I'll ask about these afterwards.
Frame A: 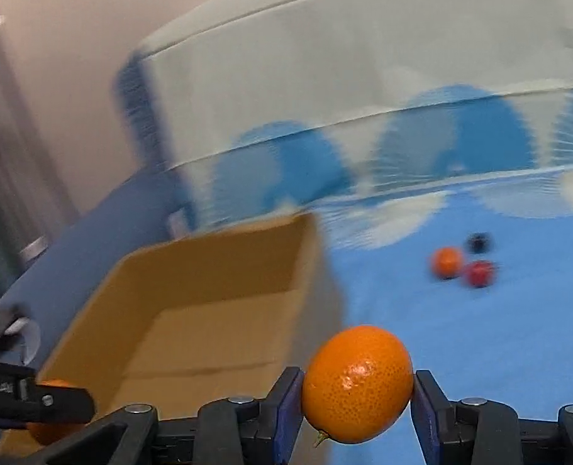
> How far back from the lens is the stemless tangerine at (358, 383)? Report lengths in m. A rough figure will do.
0.12
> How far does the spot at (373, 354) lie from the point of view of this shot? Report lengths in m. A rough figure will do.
0.12
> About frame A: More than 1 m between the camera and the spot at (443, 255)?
No
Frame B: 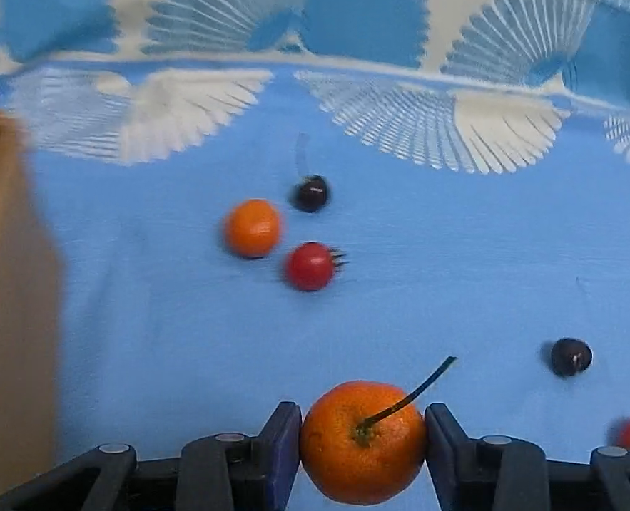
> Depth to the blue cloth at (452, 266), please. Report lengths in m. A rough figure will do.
0.37
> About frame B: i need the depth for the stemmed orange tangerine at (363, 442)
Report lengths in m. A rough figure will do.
0.12
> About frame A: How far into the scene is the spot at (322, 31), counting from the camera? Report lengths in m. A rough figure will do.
0.71
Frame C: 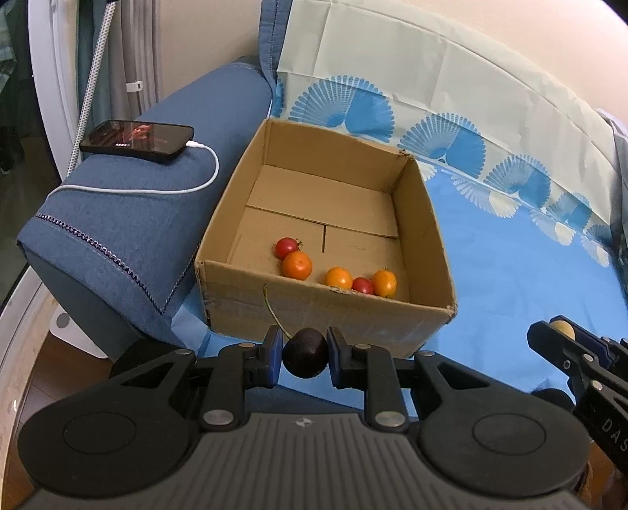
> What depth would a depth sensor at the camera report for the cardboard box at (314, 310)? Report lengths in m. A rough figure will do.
0.29
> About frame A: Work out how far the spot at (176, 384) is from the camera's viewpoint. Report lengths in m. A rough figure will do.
0.52
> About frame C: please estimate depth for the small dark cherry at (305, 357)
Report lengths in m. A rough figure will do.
0.13
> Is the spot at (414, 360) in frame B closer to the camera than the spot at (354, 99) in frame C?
Yes
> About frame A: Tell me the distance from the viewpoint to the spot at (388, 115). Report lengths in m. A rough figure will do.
0.72
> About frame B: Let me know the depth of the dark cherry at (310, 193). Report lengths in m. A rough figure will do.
0.38
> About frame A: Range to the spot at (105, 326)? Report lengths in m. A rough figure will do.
0.55
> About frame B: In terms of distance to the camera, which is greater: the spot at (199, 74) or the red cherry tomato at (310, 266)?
spot at (199, 74)
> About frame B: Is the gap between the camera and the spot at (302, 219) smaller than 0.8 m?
Yes
